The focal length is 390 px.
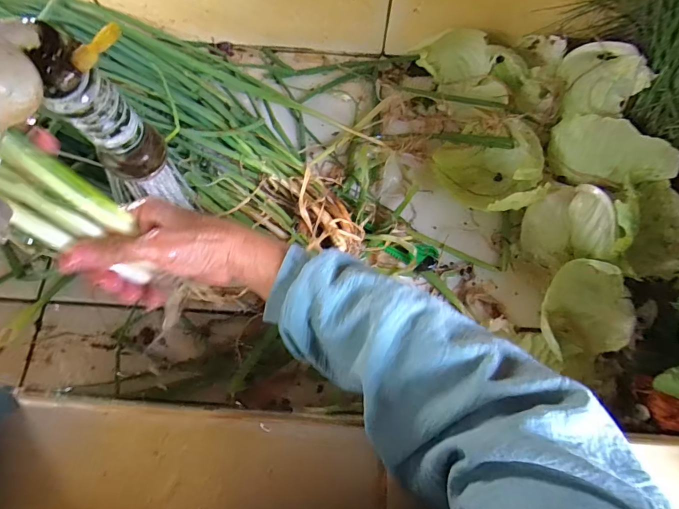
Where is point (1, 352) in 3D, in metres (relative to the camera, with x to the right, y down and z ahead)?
(-0.384, 0.111, 0.442)

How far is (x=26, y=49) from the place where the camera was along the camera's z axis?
14.8 cm

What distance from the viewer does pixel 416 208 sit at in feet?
1.666

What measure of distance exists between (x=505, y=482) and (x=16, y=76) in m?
0.274

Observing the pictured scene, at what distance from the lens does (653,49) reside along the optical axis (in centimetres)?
44.8

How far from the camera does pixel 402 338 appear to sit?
25.6cm

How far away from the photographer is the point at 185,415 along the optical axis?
0.295 metres

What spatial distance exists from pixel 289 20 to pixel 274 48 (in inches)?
2.22

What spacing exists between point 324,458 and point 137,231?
0.211 meters

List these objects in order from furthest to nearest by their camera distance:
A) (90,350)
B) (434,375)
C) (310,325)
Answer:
(90,350) → (310,325) → (434,375)

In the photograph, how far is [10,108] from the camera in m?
0.138

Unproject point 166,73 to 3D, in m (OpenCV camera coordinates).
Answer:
(-0.227, -0.238, 0.510)

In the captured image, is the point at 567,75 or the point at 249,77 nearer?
the point at 567,75

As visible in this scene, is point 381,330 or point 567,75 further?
point 567,75

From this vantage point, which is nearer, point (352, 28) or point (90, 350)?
point (90, 350)

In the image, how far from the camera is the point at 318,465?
0.931 feet

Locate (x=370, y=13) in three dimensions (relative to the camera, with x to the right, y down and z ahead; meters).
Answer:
(0.042, -0.323, 0.521)

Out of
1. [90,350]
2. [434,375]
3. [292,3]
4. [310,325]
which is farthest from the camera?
[292,3]

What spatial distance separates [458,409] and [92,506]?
0.255 m

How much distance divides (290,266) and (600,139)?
0.391 metres

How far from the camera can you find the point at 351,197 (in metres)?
0.503

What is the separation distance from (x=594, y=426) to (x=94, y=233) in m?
0.326

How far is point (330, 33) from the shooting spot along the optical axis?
1.807ft
